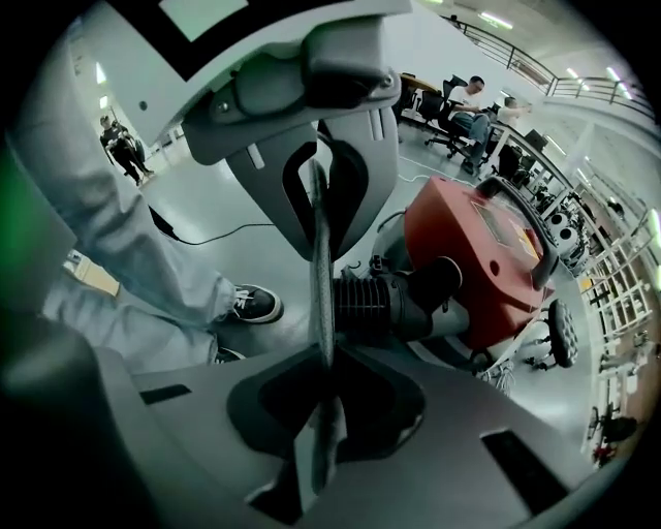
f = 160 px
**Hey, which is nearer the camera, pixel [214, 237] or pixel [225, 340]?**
pixel [225, 340]

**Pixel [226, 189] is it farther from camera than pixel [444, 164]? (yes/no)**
no

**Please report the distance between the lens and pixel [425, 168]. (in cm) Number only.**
115.9

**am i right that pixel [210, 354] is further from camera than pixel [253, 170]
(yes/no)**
yes

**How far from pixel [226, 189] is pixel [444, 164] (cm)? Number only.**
197.5

